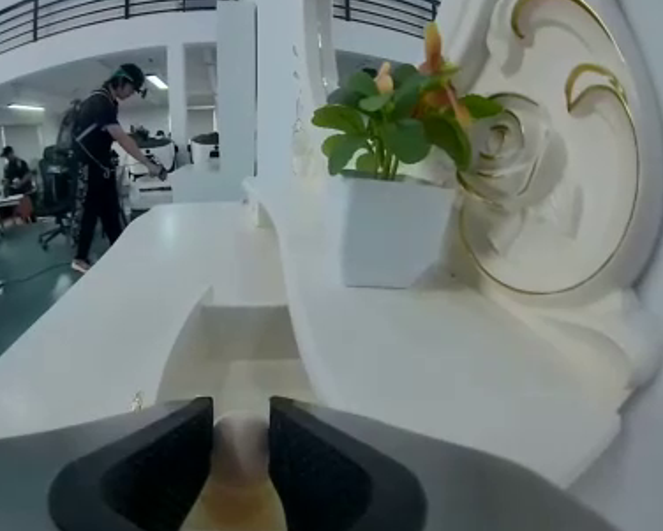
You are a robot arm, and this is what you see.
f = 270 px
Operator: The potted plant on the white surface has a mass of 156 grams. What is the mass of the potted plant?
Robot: The potted plant has a mass of 156 grams.
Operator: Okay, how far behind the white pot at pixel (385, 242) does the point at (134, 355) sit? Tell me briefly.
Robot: Just about 34 millimetres.
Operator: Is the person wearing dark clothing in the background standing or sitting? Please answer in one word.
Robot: Standing
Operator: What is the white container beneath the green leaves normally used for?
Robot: It is normally used for holding a plant.
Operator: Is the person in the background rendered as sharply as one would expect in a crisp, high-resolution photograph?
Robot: No, the person in the background appears somewhat soft and lacking in fine detail.
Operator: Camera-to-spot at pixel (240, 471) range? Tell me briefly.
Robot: Depth: 91 millimetres.
